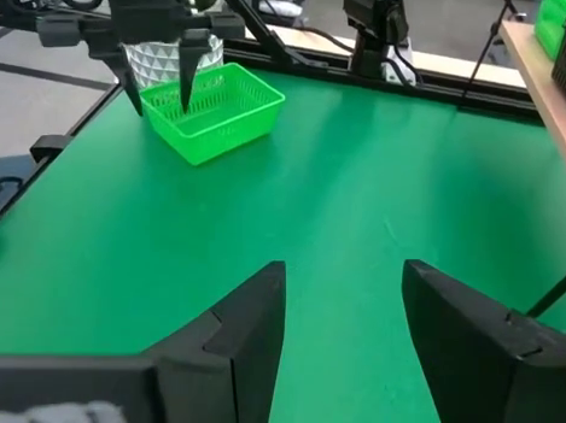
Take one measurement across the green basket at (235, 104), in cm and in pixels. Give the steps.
Real size ~ 15.3 cm
Edges: (158, 133), (267, 84)
Apparent size = sqrt((267 - 158)**2 + (133 - 84)**2) = 120 px
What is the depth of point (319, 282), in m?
0.379
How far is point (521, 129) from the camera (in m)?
0.626
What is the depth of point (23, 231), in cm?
37.5
